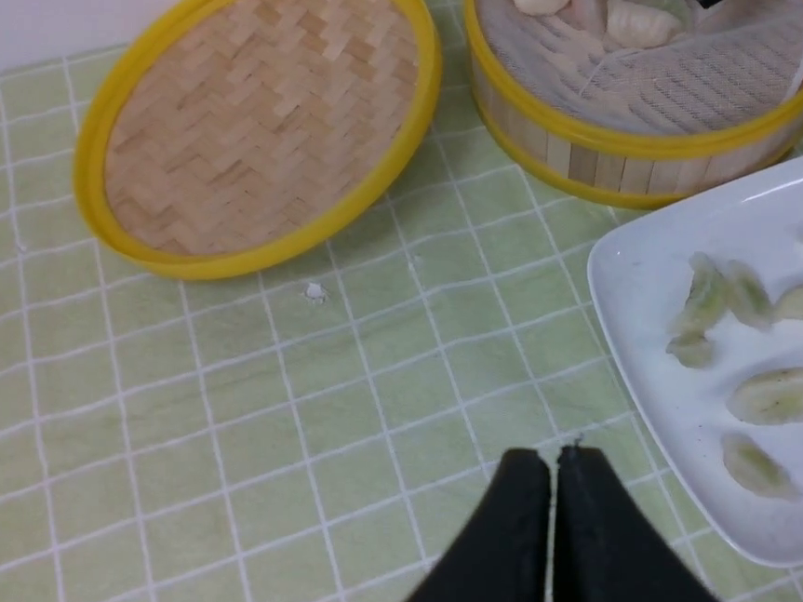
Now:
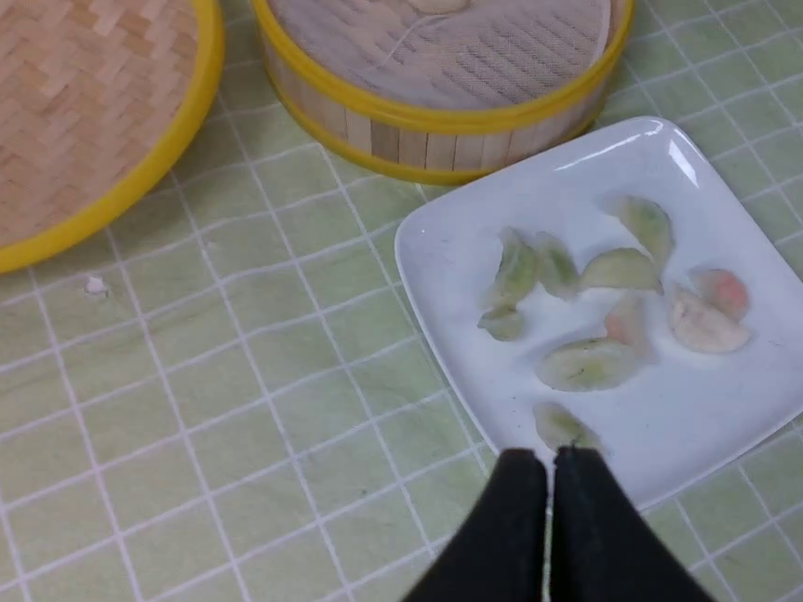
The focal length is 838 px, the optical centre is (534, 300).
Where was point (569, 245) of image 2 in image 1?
[762, 274]
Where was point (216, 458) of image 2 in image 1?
[413, 460]
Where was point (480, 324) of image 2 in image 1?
[668, 349]
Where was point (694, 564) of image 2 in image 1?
out of view
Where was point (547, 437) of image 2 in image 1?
[734, 470]
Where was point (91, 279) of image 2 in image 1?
[311, 285]
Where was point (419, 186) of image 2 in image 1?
[611, 209]
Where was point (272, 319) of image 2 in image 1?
[468, 331]
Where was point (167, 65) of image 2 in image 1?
[389, 89]
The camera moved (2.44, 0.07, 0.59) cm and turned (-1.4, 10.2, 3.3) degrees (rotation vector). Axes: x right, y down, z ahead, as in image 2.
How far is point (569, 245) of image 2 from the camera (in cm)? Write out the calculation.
Same point in image 1: (762, 274)
Lens distortion: small
Without the rotation = (762, 274) rotated by (1.4, -10.2, -3.3) degrees = (605, 246)
Parallax in x = 605 - 569 = 36 px
Pixels from centre = 605 - 534 = 71 px
Depth = (focal length * move right - pixels from centre * move ahead) / parallax = (838 * 2.44 - 71 * 0.59) / 36 = (2044.72 - 41.89) / 36 = 2002.83 / 36 = 55.6 cm
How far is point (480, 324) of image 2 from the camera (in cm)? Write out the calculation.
Same point in image 1: (668, 349)
Lens distortion: small
Without the rotation = (668, 349) rotated by (1.4, -10.2, -3.3) degrees = (520, 325)
Parallax in x = 520 - 480 = 40 px
Pixels from centre = 520 - 534 = -14 px
Depth = (focal length * move right - pixels from centre * move ahead) / parallax = (838 * 2.44 - (-14) * 0.59) / 40 = (2044.72 - (-8.26)) / 40 = 2052.98 / 40 = 51.3 cm
